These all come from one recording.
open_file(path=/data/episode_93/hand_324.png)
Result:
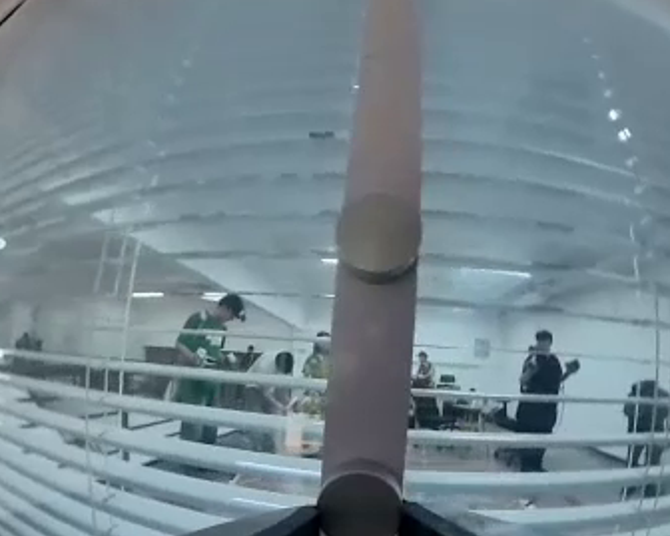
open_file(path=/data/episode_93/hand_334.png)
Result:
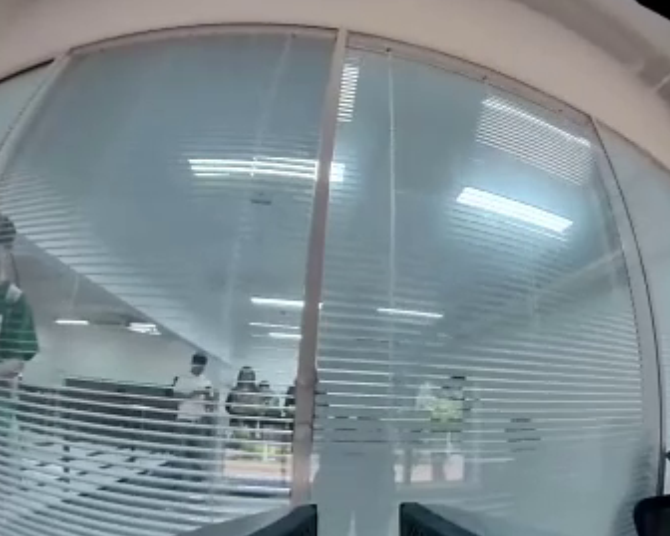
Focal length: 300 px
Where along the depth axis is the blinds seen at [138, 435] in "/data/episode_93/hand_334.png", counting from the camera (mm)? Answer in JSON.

{"estimate_mm": 430}

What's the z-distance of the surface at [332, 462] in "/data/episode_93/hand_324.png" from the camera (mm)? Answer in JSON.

{"estimate_mm": 97}

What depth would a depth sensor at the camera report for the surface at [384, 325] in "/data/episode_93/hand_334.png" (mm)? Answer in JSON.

{"estimate_mm": 571}

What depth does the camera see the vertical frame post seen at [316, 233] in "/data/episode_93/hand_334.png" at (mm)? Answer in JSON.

{"estimate_mm": 628}

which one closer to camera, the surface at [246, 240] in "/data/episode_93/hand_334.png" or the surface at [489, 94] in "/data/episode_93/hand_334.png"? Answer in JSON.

{"estimate": "surface at [246, 240] in \"/data/episode_93/hand_334.png\""}

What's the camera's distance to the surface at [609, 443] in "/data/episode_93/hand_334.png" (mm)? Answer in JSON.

{"estimate_mm": 500}

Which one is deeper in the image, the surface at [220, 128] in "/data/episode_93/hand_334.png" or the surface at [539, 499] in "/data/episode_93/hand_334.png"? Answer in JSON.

{"estimate": "surface at [220, 128] in \"/data/episode_93/hand_334.png\""}

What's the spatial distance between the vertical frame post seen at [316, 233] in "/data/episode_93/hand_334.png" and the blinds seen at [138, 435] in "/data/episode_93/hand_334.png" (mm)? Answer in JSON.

{"estimate_mm": 511}

